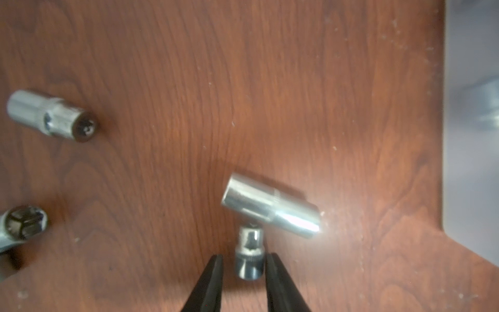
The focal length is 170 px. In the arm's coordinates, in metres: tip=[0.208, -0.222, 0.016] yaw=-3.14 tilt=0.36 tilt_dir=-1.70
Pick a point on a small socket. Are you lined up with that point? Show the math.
Small socket: pixel (249, 253)
Spot straight below the gripper: (246, 258)
Offset right in the picture ≈ 0.002 m
Offset up in the picture ≈ 0.004 m
Picture right, in the arm's axes = (cos(yaw), sin(yaw)) = (cos(-3.14), sin(-3.14)) = (-1.000, -0.002)
Picture up, in the arm's axes = (-sin(yaw), cos(yaw)) = (0.002, -1.000)
Move = offset right × picture right + offset up × picture up = 0.002 × (-1.000, -0.002) + 0.004 × (0.002, -1.000) = (-0.002, -0.004) m
Target = tip + move = (0.208, -0.222) + (-0.002, -0.004) = (0.206, -0.226) m
Length of the move = √((-0.002)² + (-0.004)²) = 0.004 m
Lined up (within 0.02 m)? 0.004 < 0.02, so yes
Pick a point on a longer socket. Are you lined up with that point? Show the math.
Longer socket: pixel (269, 208)
Spot straight below the gripper: (246, 258)
Offset right in the picture ≈ 0.012 m
Offset up in the picture ≈ 0.028 m
Picture right, in the arm's axes = (cos(yaw), sin(yaw)) = (cos(-3.14), sin(-3.14)) = (-1.000, -0.002)
Picture up, in the arm's axes = (-sin(yaw), cos(yaw)) = (0.002, -1.000)
Move = offset right × picture right + offset up × picture up = 0.012 × (-1.000, -0.002) + 0.028 × (0.002, -1.000) = (-0.012, -0.028) m
Target = tip + move = (0.208, -0.222) + (-0.012, -0.028) = (0.196, -0.250) m
Length of the move = √((-0.012)² + (-0.028)²) = 0.030 m
Lined up (within 0.02 m)? 0.030 ≥ 0.02, so no
